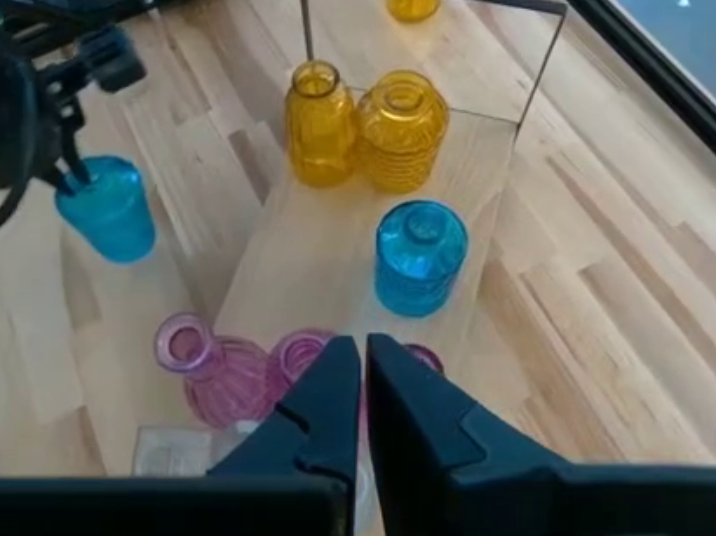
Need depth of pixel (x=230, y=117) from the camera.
Pixel (x=230, y=117) sits about 59.7 cm away.
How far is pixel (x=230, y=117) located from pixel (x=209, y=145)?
Looks like 4.0 cm.
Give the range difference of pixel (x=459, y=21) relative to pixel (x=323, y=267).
15.7 cm, approximately.
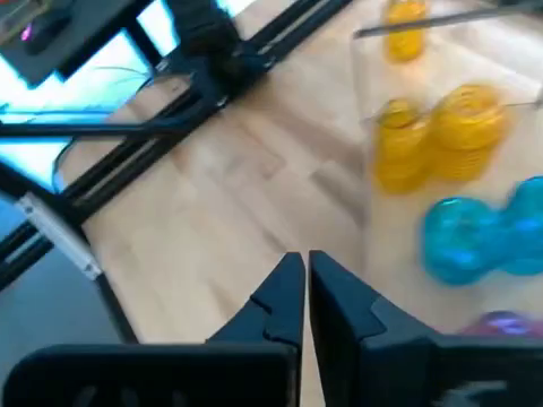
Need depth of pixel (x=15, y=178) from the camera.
Pixel (x=15, y=178) sits about 50.2 cm away.
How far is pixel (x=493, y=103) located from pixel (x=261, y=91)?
Looks like 38.5 cm.
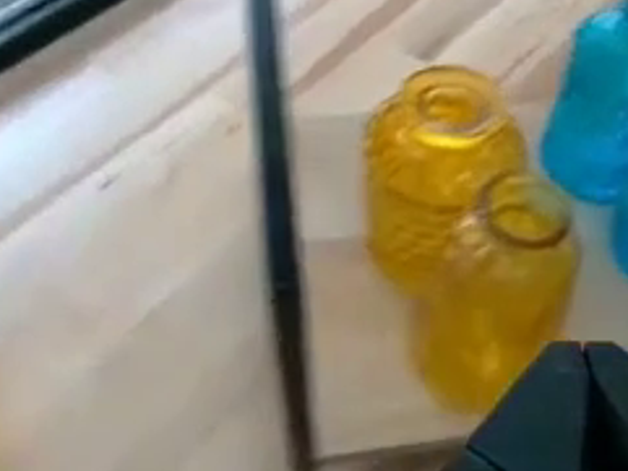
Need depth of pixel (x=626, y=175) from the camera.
Pixel (x=626, y=175) sits about 39.1 cm away.
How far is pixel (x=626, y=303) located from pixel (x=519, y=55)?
Looks like 23.5 cm.
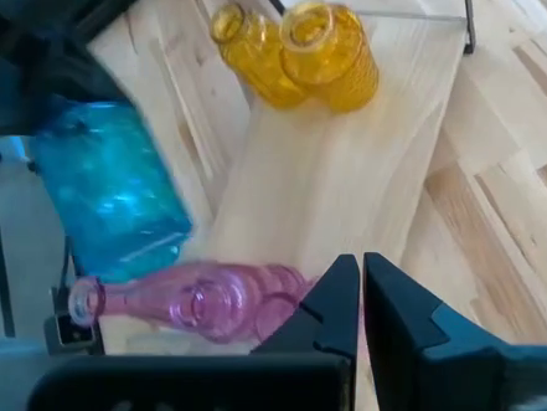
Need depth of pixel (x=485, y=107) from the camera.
Pixel (x=485, y=107) sits about 35.8 cm away.
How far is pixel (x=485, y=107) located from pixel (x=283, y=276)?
Looks like 24.5 cm.
